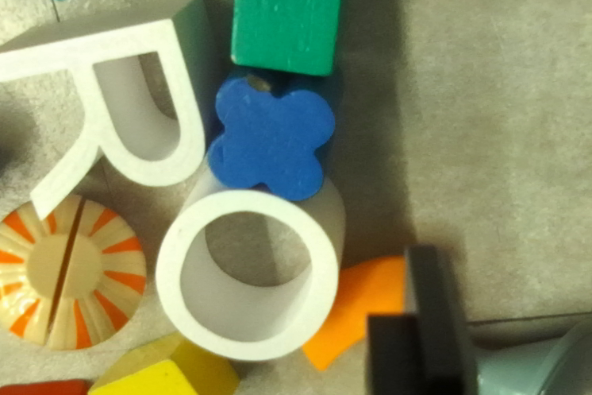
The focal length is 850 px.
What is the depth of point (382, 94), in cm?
29.4
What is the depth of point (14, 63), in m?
0.257
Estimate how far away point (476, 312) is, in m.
0.332
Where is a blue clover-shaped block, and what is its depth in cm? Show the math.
Position in the image: (274, 106)
Endpoints: (263, 184), (282, 74)
Size in the image = sqrt((282 - 263)^2 + (184 - 74)^2) = 112 px
Real size: about 3.5 cm
Distance = focal length * real size / size in the image = 850 * 3.5 / 112 = 26.6 cm
